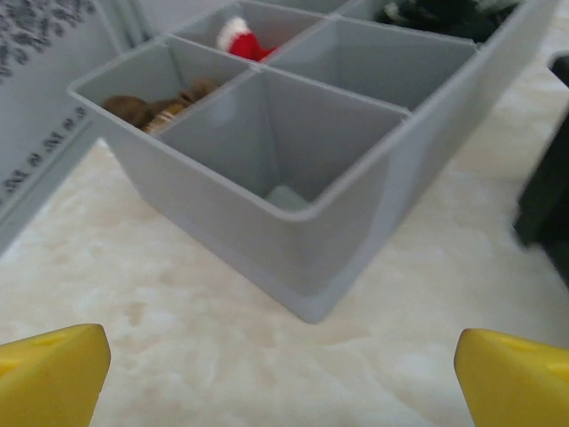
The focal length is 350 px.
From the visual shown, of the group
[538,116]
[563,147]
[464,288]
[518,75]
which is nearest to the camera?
[563,147]

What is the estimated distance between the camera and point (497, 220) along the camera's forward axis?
0.611ft

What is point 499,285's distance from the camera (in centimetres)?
16.2

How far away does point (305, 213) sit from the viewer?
10.2 centimetres

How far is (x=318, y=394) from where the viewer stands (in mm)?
142

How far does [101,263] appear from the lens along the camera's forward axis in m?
0.202

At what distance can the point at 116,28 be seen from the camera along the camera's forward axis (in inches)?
17.16

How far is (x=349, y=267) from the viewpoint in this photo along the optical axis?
15.4cm

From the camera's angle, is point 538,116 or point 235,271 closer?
point 235,271

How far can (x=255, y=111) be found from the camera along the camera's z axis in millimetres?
169

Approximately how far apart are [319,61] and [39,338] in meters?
0.174

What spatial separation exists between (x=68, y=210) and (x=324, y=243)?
200mm

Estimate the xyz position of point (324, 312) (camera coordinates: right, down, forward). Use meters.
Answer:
(0.018, 0.044, 0.158)

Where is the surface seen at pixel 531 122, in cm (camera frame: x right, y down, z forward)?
(16.2, -6.0, 23.2)

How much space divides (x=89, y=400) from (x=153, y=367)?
75mm

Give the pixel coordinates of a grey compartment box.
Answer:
(293, 241)

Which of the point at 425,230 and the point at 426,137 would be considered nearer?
the point at 426,137

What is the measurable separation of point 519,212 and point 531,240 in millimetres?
15
